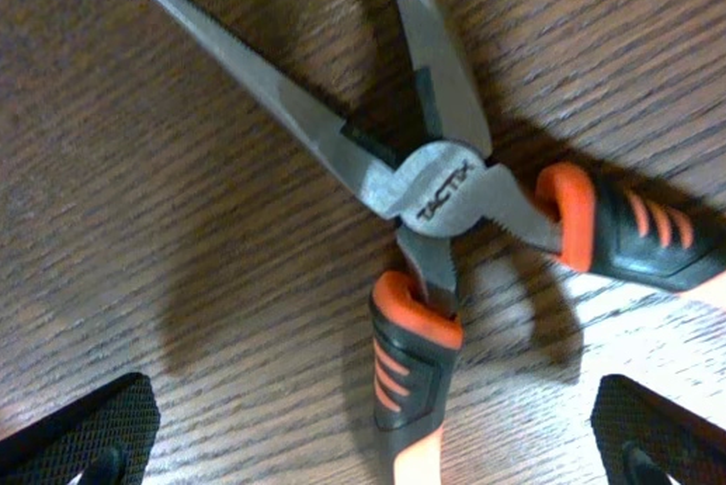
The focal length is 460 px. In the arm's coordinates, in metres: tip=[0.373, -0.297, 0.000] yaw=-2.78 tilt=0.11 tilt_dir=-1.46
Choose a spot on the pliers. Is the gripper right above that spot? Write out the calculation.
Pliers: at (618, 236)
Where the gripper would land: (371, 397)
Gap right in the image ≈ 0.040 m
Gap up in the image ≈ 0.039 m
Image right, in the arm's axes = (cos(yaw), sin(yaw)) = (cos(-2.78), sin(-2.78)) = (-0.935, -0.354)
Image up, in the arm's axes = (-sin(yaw), cos(yaw)) = (0.354, -0.935)
Move = gap right * image right + gap up * image up = 0.040 * (-0.935, -0.354) + 0.039 * (0.354, -0.935) = (-0.024, -0.051) m
Goal = tip + move = (0.373, -0.297) + (-0.024, -0.051) = (0.349, -0.348) m
Length of the move = sqrt((-0.024)^2 + (-0.051)^2) = 0.056 m
Lined up (within 0.02 m)? 0.056 >= 0.02, so no
